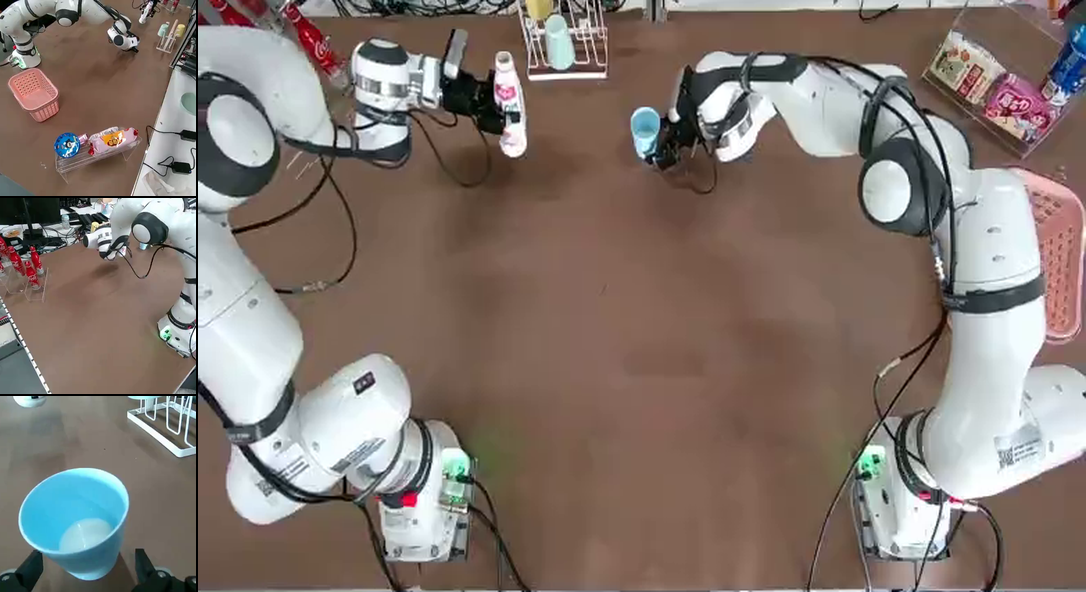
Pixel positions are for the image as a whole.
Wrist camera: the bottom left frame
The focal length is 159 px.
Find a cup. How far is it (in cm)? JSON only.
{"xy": [78, 514], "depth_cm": 16.4}
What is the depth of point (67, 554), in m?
0.09
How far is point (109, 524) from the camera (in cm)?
16.2
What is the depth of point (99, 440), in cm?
35.0
